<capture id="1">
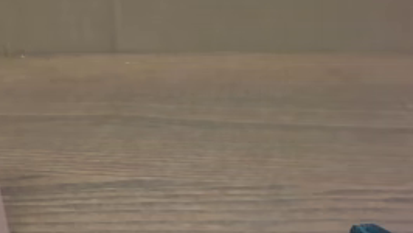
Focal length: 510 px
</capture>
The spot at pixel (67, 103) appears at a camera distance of 516 millimetres.
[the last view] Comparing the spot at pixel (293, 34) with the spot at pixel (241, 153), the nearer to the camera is the spot at pixel (241, 153).
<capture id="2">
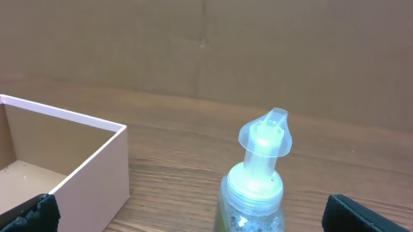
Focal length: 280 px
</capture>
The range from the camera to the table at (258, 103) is 617 millimetres.
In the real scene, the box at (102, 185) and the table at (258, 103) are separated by 419 millimetres, point to point.
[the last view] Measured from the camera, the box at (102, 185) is 271 millimetres away.
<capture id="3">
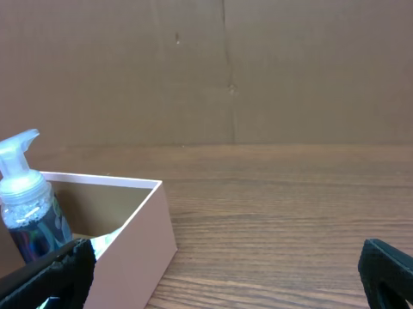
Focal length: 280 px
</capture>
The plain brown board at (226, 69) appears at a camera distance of 561 millimetres.
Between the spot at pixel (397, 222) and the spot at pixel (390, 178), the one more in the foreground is the spot at pixel (397, 222).
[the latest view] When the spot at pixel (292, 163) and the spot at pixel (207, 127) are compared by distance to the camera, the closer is the spot at pixel (292, 163).
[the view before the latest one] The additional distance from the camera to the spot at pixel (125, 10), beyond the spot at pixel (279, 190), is 362 millimetres.
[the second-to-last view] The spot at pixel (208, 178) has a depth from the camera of 395 millimetres.
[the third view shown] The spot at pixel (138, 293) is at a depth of 277 millimetres.
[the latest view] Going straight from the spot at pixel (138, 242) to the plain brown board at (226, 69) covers 400 millimetres.
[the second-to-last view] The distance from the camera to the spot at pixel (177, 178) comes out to 390 millimetres.
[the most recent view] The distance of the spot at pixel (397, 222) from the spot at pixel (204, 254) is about 256 millimetres.
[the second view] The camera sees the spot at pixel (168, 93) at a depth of 640 millimetres.
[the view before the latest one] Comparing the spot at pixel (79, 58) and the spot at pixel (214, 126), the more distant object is the spot at pixel (79, 58).
